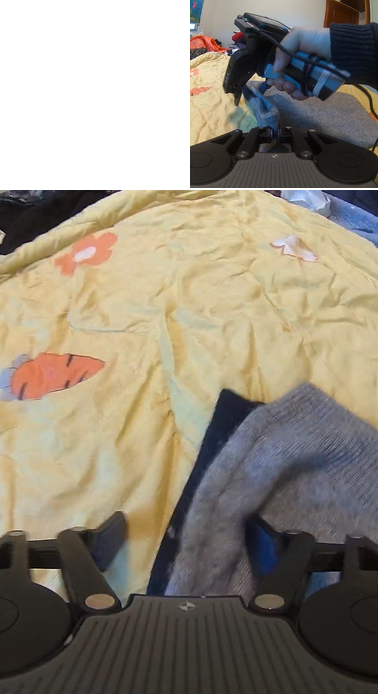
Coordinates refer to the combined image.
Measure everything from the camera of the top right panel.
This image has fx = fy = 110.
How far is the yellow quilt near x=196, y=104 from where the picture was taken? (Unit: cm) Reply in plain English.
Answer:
Relative to the camera, the yellow quilt near x=196, y=104 sits at a depth of 20.3 centimetres.
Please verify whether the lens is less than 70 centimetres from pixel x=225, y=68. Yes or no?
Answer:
yes
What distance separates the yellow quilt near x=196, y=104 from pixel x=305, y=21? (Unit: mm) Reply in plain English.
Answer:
From the yellow quilt near x=196, y=104 to pixel x=305, y=21 it is 2427 millimetres.
